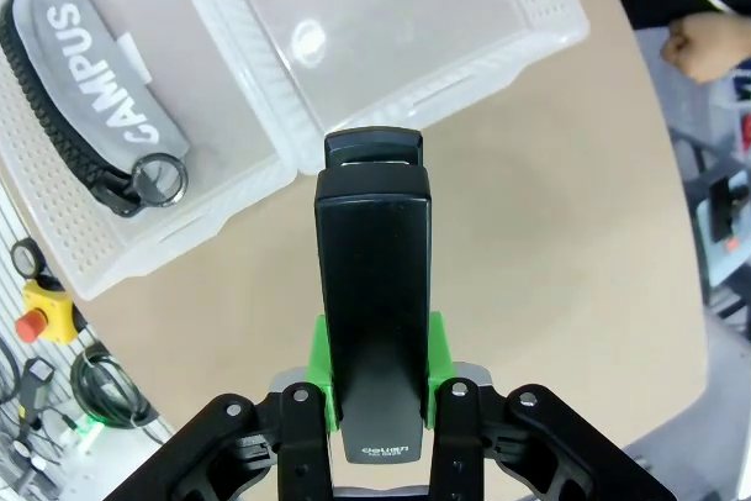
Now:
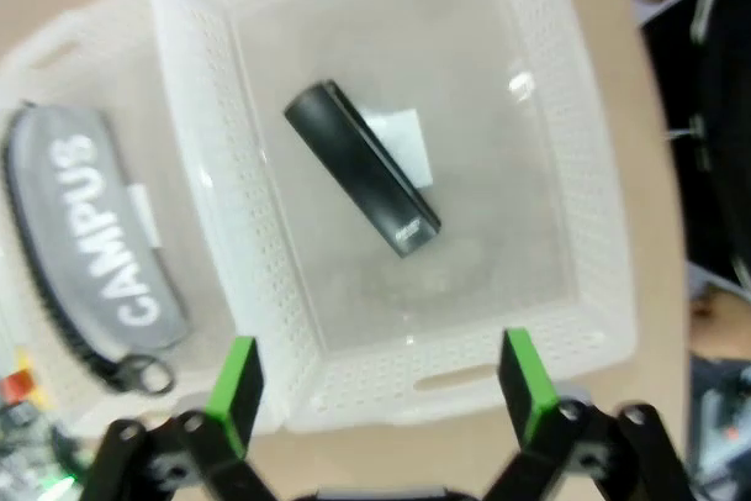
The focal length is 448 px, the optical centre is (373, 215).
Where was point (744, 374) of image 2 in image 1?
[732, 184]
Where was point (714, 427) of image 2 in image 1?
[714, 242]
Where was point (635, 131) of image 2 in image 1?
out of view
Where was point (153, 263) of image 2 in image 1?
[147, 95]
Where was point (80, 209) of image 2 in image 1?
[77, 60]
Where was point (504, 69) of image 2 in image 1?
out of view
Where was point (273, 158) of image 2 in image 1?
out of view
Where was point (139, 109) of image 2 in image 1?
out of view
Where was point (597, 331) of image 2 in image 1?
[552, 35]
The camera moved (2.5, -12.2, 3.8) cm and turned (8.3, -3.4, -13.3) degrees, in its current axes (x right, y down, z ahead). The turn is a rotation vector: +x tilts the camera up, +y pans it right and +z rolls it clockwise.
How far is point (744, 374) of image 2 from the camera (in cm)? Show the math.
Same point in image 1: (732, 184)
Lens distortion: too large to triangulate
Depth: about 73.4 cm
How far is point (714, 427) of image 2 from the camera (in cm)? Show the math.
Same point in image 1: (714, 242)
Lens distortion: too large to triangulate
Depth: about 76.6 cm
